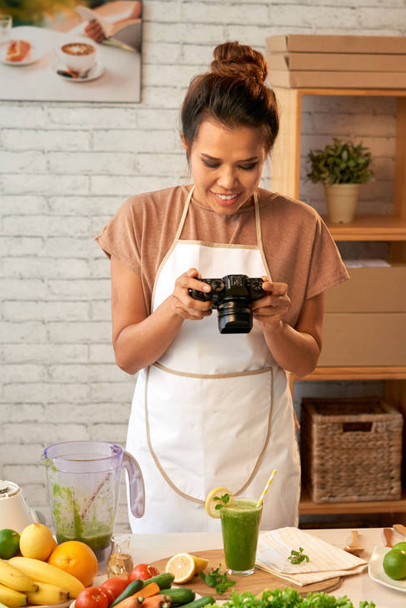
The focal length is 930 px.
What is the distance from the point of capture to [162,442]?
7.32 feet

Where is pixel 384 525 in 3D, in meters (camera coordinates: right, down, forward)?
(0.74, 0.91, 3.77)

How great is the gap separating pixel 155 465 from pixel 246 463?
220mm

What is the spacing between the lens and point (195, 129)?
206 cm

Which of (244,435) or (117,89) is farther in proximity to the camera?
(117,89)

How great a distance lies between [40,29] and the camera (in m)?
3.59

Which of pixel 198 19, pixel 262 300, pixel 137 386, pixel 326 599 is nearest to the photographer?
pixel 326 599

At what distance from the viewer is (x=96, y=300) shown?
3754 mm

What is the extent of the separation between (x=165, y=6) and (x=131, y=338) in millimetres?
1903

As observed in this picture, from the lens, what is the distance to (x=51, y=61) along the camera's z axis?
142 inches

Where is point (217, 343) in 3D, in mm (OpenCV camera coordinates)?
(35, 93, 2193)

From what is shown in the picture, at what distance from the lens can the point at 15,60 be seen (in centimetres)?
360

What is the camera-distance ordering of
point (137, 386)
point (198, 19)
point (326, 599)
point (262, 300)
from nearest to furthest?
1. point (326, 599)
2. point (262, 300)
3. point (137, 386)
4. point (198, 19)

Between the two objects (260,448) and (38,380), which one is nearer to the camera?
(260,448)

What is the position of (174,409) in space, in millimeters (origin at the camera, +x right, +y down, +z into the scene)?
(-69, 251, 2223)

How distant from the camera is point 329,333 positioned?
343 centimetres

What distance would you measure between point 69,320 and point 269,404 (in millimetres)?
1666

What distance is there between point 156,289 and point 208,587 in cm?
80

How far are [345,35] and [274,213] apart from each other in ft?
5.30

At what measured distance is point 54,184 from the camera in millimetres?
3688

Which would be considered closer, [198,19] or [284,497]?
[284,497]

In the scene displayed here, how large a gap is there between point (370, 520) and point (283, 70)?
1.84 meters

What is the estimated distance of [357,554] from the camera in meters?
1.81
